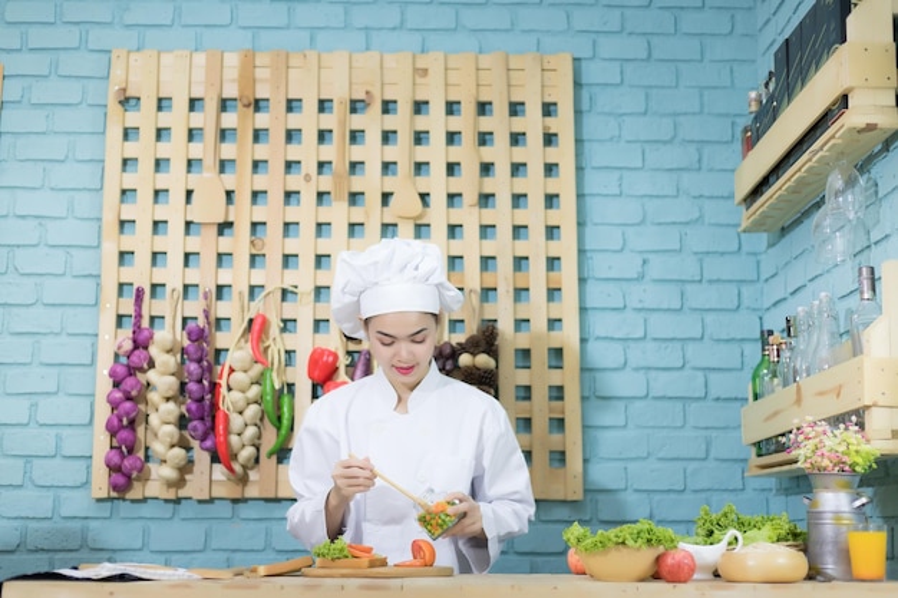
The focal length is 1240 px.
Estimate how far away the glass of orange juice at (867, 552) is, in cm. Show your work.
Opposite edges: (867, 524), (867, 581)
Physical span ≈ 10.7 cm
Apparent span = 581 - 524 = 57 px
Depth = focal length × physical span / apparent span = 1240 × 10.7 / 57 = 232.8 cm
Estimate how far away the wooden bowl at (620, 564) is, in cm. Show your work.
Opposite edges: (575, 552), (663, 551)
Physical span ≈ 15.8 cm
Apparent span = √((663 - 575)² + (552 - 551)²) = 88 px
Depth = focal length × physical span / apparent span = 1240 × 15.8 / 88 = 222.6 cm
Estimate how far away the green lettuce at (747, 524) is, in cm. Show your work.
Opposite edges: (693, 532), (805, 531)
Physical span ≈ 22.8 cm
Apparent span = √((805 - 693)² + (532 - 531)²) = 112 px
Depth = focal length × physical span / apparent span = 1240 × 22.8 / 112 = 252.4 cm
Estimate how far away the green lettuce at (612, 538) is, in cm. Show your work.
Opposite edges: (562, 538), (674, 533)
Physical span ≈ 20.2 cm
Apparent span = √((674 - 562)² + (538 - 533)²) = 112 px
Depth = focal length × physical span / apparent span = 1240 × 20.2 / 112 = 223.6 cm
